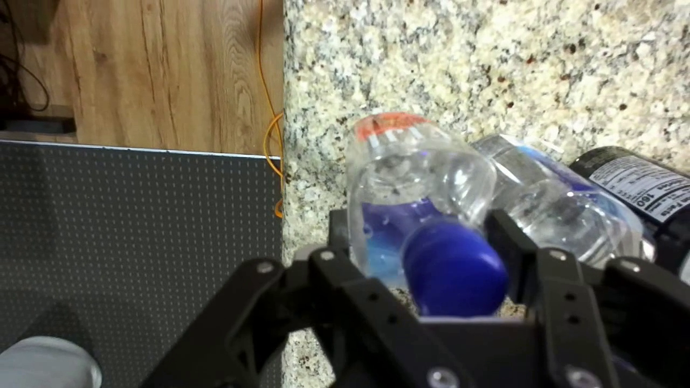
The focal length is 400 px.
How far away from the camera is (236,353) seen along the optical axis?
0.282ft

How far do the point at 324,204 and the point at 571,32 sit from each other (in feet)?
0.696

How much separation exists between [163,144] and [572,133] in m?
1.138

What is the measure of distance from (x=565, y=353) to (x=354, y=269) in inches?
2.24

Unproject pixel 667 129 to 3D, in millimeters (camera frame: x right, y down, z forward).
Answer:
(236, -49, 292)

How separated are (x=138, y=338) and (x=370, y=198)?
156.1cm

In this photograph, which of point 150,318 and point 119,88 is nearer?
point 119,88

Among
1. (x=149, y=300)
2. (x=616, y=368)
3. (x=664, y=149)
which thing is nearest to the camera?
(x=616, y=368)

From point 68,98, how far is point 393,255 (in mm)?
1302

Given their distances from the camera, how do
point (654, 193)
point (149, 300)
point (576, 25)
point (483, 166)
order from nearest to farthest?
point (483, 166) → point (654, 193) → point (576, 25) → point (149, 300)

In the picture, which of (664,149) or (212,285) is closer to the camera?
(664,149)

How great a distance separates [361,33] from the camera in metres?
0.269

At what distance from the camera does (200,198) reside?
1228 mm

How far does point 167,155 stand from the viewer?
118.1cm

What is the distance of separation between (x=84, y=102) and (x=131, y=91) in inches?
5.67

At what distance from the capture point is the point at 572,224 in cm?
17.8

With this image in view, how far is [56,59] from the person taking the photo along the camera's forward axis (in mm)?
1091

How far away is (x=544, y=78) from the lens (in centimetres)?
28.0

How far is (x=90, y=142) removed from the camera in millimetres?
1174

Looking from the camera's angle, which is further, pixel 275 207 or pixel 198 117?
pixel 275 207

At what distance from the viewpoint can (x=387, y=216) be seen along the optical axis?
0.163 m

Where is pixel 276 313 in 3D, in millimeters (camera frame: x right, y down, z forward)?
(-20, 34, 113)

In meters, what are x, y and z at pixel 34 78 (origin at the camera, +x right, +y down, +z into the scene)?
(-0.877, -0.326, 1.110)
